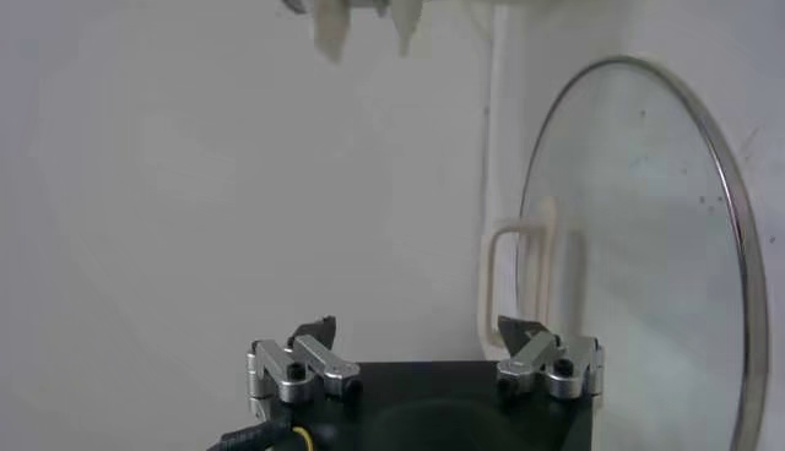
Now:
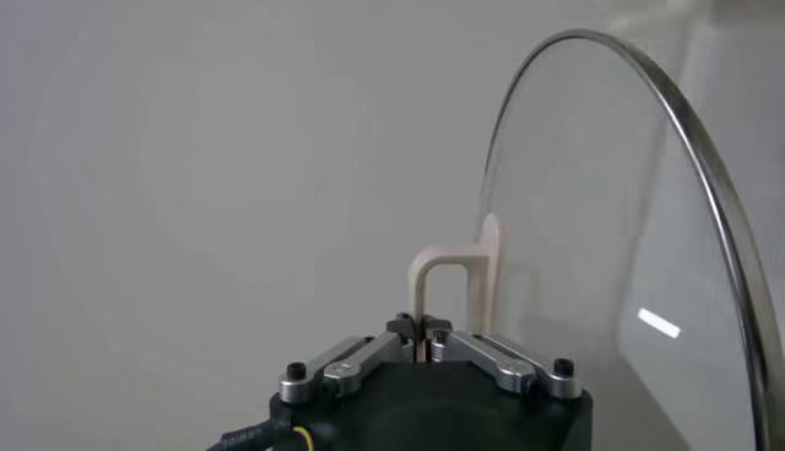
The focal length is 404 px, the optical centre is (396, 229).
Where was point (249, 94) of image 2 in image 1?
[148, 129]
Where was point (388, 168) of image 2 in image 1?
[269, 187]
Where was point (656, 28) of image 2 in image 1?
[471, 67]
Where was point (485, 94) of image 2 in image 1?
[343, 123]
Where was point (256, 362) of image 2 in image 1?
[162, 370]
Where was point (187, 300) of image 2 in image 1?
[96, 314]
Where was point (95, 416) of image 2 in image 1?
[0, 437]
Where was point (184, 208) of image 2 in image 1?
[93, 229]
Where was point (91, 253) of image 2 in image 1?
[5, 273]
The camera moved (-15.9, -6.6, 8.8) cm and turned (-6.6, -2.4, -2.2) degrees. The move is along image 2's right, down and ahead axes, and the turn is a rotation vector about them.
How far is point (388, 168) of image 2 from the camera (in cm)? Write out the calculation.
Match in image 1: (269, 187)
Lens distortion: small
Corrected for the turn = (269, 187) rotated by (6.6, 2.4, 2.2) degrees = (288, 135)
Shift in x = 288 - 388 = -100 px
Pixels from centre = 288 - 396 = -108 px
Depth = (focal length * move right - pixels from centre * move ahead) / shift = (404 * (-15.9) - (-108) * 8.8) / (-100) = (-6423.6 - (-950.4)) / (-100) = -5473.2 / (-100) = 54.7 cm
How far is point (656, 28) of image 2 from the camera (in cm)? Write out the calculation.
Match in image 1: (471, 67)
Lens distortion: small
Corrected for the turn = (471, 67) rotated by (6.6, 2.4, 2.2) degrees = (501, 12)
Shift in x = 501 - 656 = -155 px
Pixels from centre = 501 - 396 = 105 px
Depth = (focal length * move right - pixels from centre * move ahead) / shift = (404 * (-15.9) - 105 * 8.8) / (-155) = (-6423.6 - 924) / (-155) = -7347.6 / (-155) = 47.4 cm
